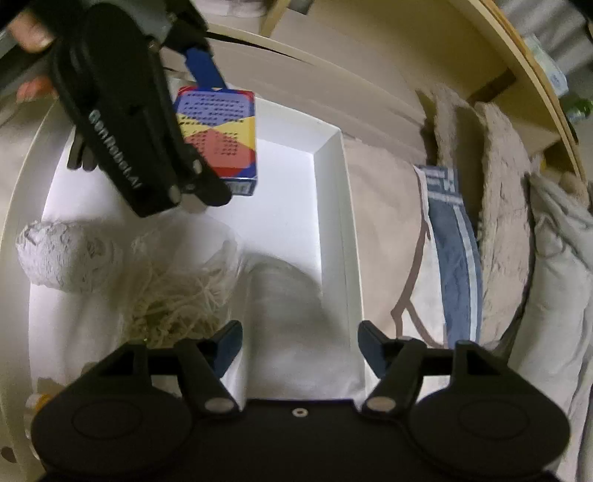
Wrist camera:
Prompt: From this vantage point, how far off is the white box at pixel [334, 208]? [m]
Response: Maybe 0.27 metres.

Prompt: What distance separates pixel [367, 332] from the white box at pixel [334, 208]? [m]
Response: approx 0.17 metres

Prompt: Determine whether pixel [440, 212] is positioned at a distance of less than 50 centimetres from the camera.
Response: yes

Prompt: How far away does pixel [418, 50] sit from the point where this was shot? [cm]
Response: About 54 centimetres from the camera.

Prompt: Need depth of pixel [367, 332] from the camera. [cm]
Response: Close to 12 centimetres.

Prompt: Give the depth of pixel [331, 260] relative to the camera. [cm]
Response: Somewhere near 26 centimetres.

